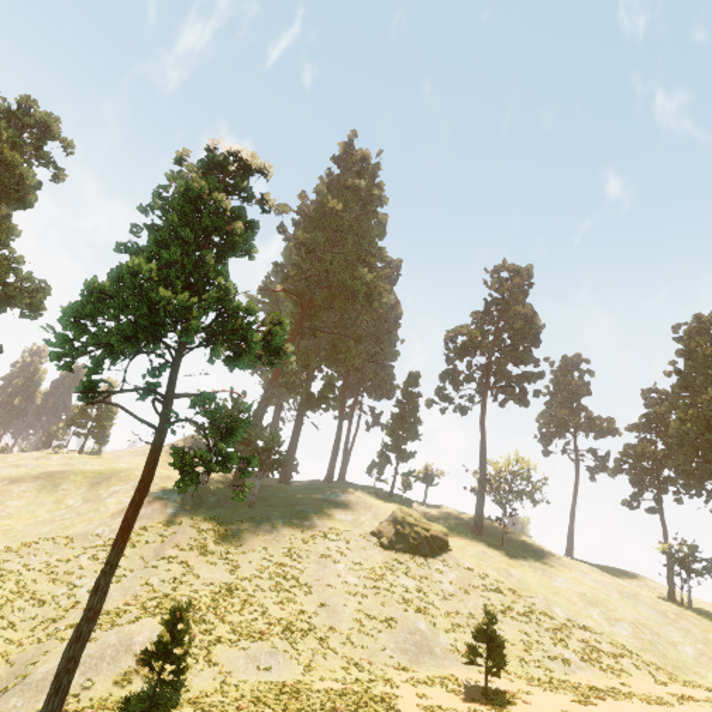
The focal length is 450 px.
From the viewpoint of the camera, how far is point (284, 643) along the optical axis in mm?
22413

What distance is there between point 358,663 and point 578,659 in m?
13.8

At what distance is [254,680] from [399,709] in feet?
20.5

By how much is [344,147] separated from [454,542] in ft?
162

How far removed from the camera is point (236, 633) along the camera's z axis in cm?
2235

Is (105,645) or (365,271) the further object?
(365,271)

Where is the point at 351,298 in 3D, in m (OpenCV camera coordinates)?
(-0.68, -7.45, 57.24)

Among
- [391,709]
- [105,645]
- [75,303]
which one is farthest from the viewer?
[105,645]

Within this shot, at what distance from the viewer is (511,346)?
60.1 m

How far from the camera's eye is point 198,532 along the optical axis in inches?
1305

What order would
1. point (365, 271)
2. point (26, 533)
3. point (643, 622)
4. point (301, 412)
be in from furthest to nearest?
point (301, 412) → point (365, 271) → point (643, 622) → point (26, 533)

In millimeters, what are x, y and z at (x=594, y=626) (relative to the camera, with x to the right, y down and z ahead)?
(16110, 18358, 32365)

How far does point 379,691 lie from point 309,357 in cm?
4127

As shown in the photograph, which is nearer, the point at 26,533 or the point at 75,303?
the point at 75,303

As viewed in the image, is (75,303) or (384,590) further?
(384,590)

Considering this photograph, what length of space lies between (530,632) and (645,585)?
34.6m

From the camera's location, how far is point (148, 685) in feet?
59.3

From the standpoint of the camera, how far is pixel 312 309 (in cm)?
6001

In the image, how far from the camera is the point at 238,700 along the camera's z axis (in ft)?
59.0

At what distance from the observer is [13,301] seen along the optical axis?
3150cm

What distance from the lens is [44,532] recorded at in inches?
1262

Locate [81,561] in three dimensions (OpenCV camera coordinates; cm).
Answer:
(-1799, 1338, 2902)

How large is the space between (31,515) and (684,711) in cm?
4449
